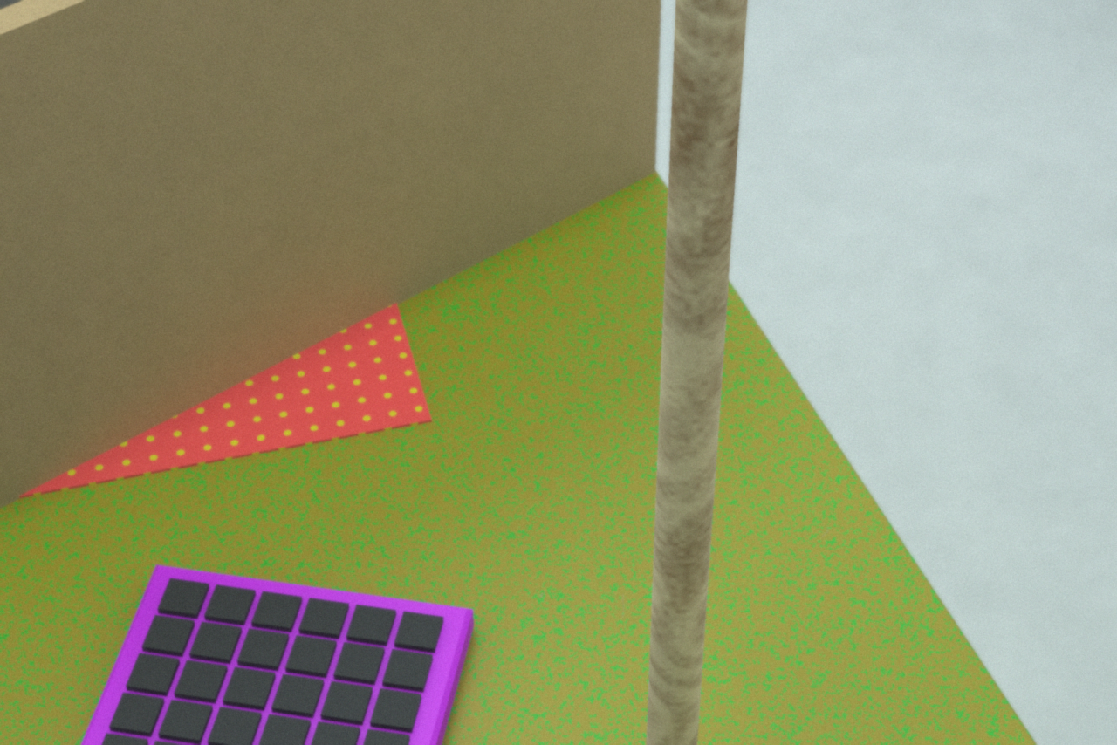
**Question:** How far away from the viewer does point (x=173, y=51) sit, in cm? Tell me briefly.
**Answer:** The distance between the lens and point (x=173, y=51) is 80.7 cm.

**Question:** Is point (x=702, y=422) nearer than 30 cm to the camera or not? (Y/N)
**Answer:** N

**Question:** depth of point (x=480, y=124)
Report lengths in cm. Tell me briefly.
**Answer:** The camera is separated from point (x=480, y=124) by 94.2 cm.

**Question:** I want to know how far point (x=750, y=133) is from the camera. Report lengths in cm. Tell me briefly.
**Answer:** The depth of point (x=750, y=133) is 232.9 cm.

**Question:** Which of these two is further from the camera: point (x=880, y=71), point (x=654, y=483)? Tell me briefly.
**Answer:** Looking at point (x=880, y=71) and point (x=654, y=483), the one further back is point (x=880, y=71).

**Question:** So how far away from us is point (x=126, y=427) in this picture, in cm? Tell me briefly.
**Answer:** Looking through the camera, point (x=126, y=427) is about 90.7 cm away.

